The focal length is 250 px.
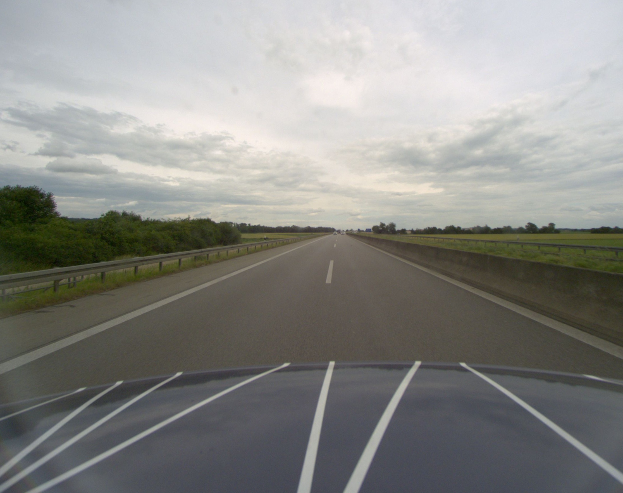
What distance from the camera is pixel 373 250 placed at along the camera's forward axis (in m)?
20.2

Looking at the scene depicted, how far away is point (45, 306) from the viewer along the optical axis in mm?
6487

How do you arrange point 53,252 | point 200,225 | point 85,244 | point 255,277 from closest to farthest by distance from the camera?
1. point 255,277
2. point 53,252
3. point 85,244
4. point 200,225

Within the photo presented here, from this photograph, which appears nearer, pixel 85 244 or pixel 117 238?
pixel 85 244

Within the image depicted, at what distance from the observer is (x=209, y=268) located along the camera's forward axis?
12.9 m

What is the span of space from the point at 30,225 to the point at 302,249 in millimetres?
35645

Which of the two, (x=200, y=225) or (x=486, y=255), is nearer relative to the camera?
(x=486, y=255)

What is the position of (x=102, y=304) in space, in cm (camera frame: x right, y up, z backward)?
(-518, -142, -694)

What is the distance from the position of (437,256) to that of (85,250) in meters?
33.8

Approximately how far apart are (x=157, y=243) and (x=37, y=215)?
15.9 meters

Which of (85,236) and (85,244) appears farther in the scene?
(85,236)

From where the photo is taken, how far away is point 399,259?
13.9 metres

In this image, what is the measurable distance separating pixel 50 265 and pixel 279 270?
27.7 m

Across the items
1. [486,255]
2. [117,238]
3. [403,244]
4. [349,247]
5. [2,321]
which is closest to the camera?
[2,321]

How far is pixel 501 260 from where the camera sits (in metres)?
6.50

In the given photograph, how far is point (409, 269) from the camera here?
10333 millimetres

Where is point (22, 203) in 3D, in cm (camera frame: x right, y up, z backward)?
(-3883, 586, -3775)

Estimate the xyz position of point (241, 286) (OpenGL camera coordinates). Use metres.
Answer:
(-2.17, -1.26, -8.35)

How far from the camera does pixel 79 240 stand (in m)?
30.8

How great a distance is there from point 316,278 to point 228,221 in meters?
61.3

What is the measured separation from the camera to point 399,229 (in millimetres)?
75325

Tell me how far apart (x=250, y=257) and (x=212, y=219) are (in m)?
51.3

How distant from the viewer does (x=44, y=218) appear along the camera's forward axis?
122ft
